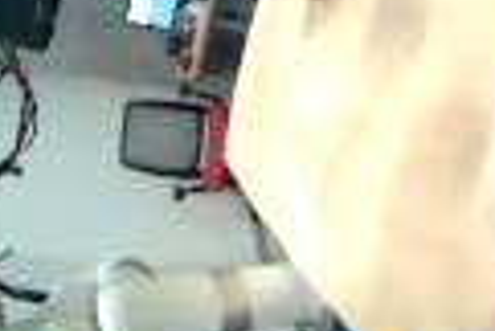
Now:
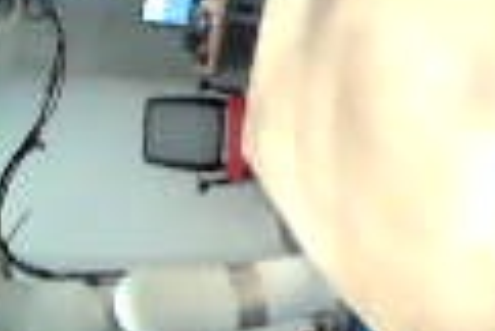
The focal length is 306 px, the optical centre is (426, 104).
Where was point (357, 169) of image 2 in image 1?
[345, 181]
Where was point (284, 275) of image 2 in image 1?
[267, 284]
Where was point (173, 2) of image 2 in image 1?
[158, 4]
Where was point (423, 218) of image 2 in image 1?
[409, 230]
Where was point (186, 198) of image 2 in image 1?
[161, 204]
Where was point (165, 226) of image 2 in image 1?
[142, 231]
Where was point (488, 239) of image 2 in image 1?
[473, 249]
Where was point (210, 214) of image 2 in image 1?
[187, 221]
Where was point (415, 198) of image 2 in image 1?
[402, 210]
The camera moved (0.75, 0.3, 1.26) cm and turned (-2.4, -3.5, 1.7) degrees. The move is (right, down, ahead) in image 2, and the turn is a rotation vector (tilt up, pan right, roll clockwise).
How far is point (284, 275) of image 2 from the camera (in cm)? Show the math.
In image 1: (267, 284)
Lens distortion: too large to triangulate
Depth ~ 37.7 cm
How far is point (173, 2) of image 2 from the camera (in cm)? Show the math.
In image 1: (158, 4)
Lens distortion: too large to triangulate
Depth ~ 155.1 cm
